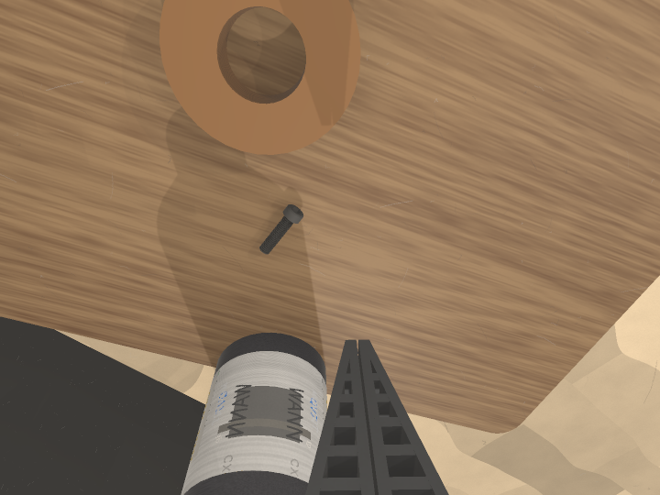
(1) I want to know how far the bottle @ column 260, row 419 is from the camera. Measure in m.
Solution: about 0.186 m
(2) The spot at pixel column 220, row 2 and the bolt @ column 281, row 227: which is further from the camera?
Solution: the bolt @ column 281, row 227
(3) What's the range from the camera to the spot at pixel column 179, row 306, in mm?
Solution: about 225 mm
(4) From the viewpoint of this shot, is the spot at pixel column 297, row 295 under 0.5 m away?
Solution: yes
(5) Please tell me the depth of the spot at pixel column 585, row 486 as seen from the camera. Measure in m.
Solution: about 0.331 m
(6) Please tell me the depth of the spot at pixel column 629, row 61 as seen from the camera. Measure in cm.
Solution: about 17.0 cm
